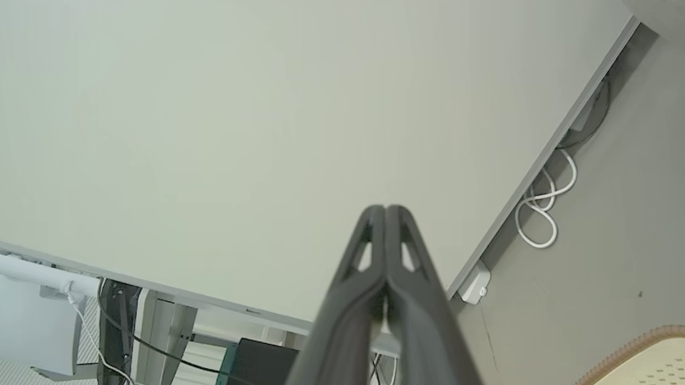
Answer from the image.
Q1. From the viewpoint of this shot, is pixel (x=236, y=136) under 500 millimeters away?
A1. No

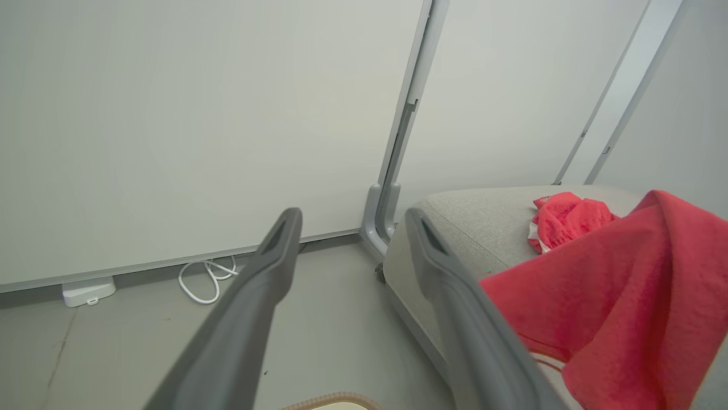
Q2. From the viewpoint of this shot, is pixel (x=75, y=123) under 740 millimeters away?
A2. Yes

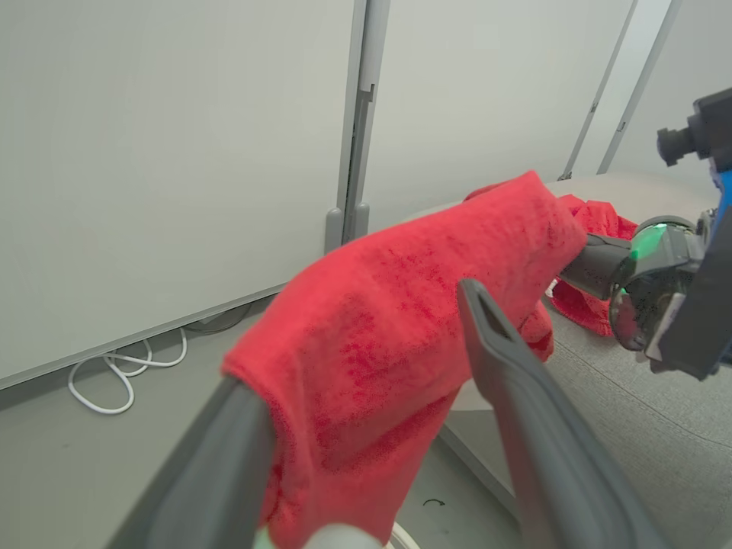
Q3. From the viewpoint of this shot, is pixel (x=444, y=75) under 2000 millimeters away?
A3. Yes

